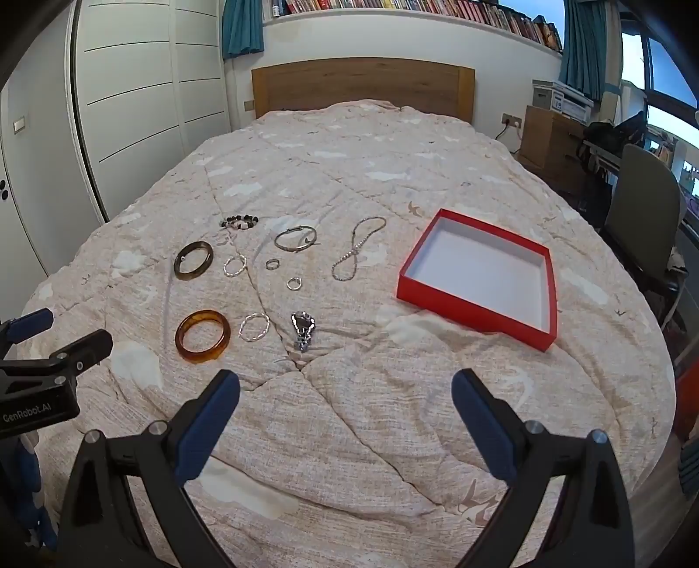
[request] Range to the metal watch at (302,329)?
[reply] The distance from the camera to the metal watch at (302,329) is 29.8cm.
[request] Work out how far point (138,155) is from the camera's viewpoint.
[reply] The z-distance from the camera to point (138,155) is 91.3cm.
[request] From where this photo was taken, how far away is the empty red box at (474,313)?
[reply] The range from the camera to the empty red box at (474,313) is 27.1cm.
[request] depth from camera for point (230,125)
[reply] Relative to the camera, point (230,125) sits at a depth of 172.6cm.
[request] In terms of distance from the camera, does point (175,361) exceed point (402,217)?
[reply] no
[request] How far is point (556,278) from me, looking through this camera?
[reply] In camera coordinates, point (556,278) has a depth of 34.2cm.
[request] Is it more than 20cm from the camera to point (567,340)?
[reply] yes
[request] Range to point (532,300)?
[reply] The distance from the camera to point (532,300) is 32.3cm.
